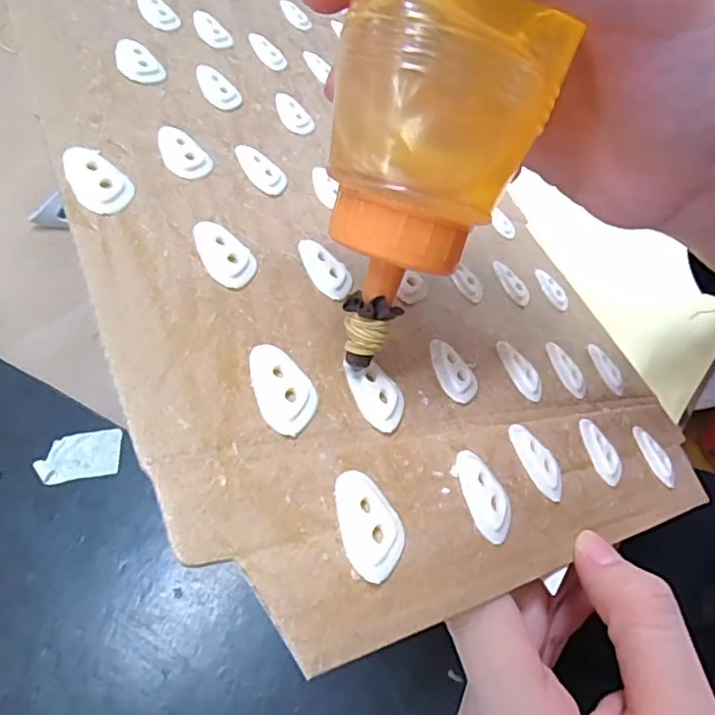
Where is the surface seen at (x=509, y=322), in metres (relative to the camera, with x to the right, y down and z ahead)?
(0.061, -0.014, 0.245)

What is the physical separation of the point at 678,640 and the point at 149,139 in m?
0.211

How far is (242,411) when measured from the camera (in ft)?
0.471

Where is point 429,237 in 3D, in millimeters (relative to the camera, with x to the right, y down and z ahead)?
(17, -28, 141)

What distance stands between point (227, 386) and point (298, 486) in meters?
0.030

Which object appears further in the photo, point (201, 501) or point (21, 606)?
point (21, 606)

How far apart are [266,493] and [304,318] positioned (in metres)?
0.060

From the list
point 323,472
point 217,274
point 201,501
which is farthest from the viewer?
point 217,274

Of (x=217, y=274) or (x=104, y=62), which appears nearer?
(x=217, y=274)

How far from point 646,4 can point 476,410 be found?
0.115 meters

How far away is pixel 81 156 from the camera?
0.560 ft

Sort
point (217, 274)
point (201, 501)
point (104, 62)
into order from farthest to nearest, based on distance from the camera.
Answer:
point (104, 62)
point (217, 274)
point (201, 501)

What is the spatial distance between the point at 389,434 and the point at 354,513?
0.099 ft

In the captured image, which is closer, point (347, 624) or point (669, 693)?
point (347, 624)

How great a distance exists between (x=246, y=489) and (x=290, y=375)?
0.036 meters

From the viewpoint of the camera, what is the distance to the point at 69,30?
0.209 m

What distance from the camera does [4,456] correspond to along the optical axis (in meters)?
0.264

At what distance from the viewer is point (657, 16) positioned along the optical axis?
130 millimetres

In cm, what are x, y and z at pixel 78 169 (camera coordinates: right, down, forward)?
(-7.7, -5.2, 16.7)

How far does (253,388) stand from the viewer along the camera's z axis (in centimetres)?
15.0

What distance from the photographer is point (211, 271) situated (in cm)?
16.9

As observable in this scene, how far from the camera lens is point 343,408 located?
16.1 cm

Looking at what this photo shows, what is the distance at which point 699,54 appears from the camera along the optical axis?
138 millimetres
